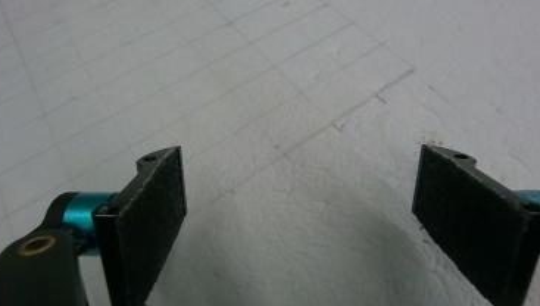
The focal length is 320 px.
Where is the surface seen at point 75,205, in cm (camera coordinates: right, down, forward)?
(-4.4, 1.2, 7.2)

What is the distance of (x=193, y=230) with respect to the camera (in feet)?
0.35

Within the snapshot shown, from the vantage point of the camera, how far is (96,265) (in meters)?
0.09

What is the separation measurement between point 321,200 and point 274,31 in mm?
91

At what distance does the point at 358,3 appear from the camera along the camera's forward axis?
0.543 ft

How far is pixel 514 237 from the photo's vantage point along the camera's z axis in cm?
6.2

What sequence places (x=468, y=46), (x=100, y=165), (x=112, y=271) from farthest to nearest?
(x=468, y=46) → (x=100, y=165) → (x=112, y=271)

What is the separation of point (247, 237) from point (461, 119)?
0.09m

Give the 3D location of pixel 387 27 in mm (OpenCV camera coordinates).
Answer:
(57, -61, 155)

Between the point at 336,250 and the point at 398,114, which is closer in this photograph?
the point at 336,250

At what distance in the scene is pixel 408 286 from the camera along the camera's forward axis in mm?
96

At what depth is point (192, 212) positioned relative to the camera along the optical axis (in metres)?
0.11

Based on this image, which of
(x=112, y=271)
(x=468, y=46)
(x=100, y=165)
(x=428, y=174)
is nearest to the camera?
(x=112, y=271)

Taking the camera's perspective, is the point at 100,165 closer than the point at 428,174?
No

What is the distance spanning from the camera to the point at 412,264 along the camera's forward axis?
0.10m

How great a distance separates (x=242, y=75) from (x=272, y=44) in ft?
0.08

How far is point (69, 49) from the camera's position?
0.16m

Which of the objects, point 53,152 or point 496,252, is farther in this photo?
point 53,152

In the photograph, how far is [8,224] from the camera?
0.368 feet

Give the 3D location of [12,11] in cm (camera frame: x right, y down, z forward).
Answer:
(-14.5, -8.0, 17.7)

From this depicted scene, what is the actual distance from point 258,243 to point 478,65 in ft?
0.40

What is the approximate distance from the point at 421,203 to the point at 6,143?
0.16 metres

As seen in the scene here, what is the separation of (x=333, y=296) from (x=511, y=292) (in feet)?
0.15
